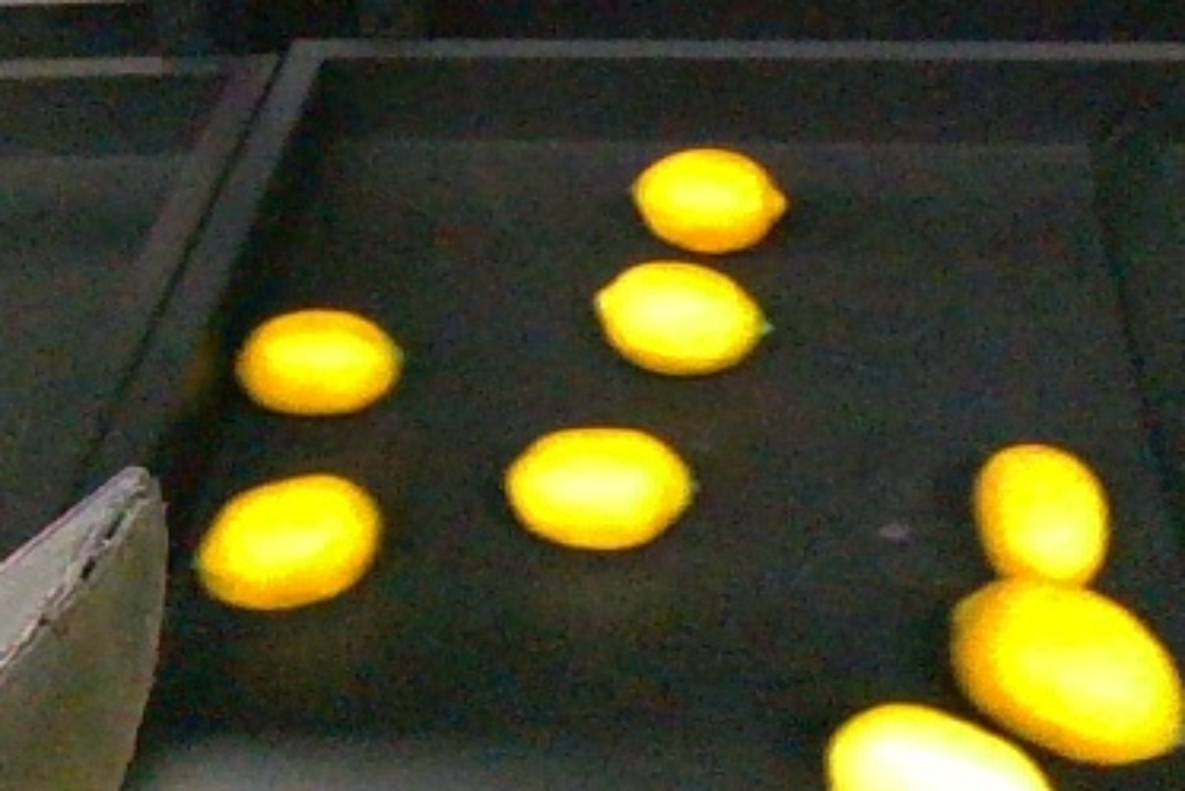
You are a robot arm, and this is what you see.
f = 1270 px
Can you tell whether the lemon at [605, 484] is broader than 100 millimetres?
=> no
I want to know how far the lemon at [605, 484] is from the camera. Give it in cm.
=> 61.0
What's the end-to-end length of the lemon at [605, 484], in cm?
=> 9.2
